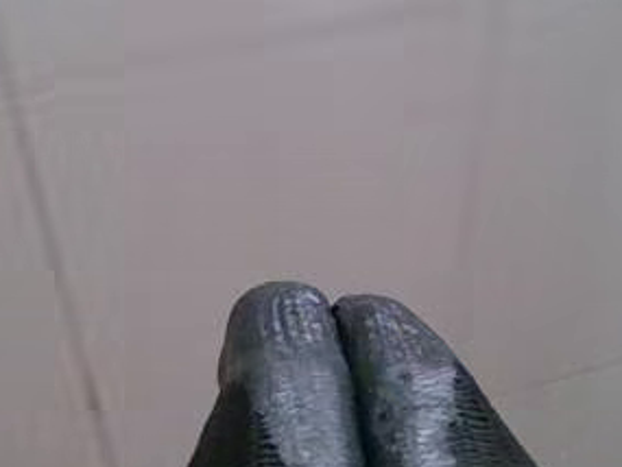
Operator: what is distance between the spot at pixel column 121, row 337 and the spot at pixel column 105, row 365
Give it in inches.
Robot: ~0.8 in
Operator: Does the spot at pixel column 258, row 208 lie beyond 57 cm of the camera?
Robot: no
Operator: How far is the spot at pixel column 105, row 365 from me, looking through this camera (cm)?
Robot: ~44.0 cm
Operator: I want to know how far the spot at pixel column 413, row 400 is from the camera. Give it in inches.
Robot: ~2.7 in
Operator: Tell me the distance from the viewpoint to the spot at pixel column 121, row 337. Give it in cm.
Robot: ~43.0 cm
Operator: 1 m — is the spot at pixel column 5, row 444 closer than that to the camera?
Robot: yes
